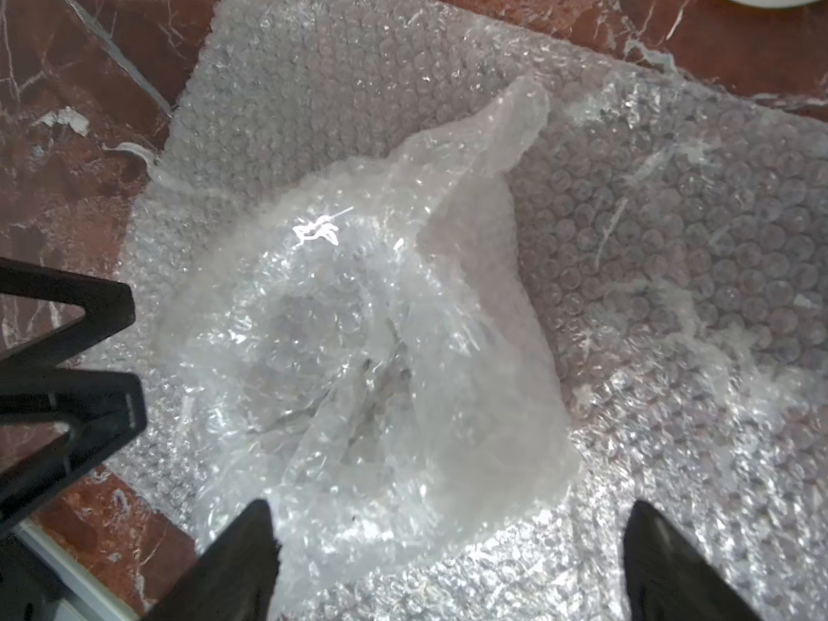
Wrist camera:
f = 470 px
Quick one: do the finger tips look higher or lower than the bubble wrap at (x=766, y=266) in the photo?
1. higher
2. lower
2. lower
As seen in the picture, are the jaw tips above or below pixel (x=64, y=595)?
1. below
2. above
2. above
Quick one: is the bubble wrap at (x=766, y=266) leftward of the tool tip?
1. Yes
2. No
2. No
